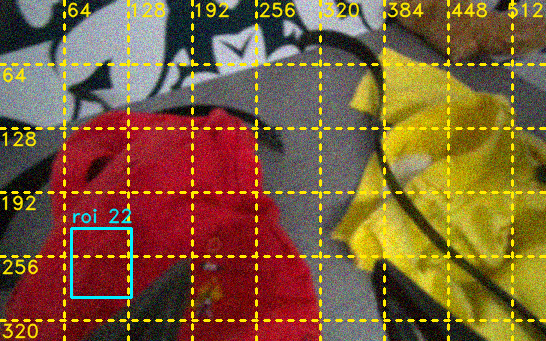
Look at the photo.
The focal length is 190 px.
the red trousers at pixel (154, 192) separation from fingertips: 13.5 centimeters
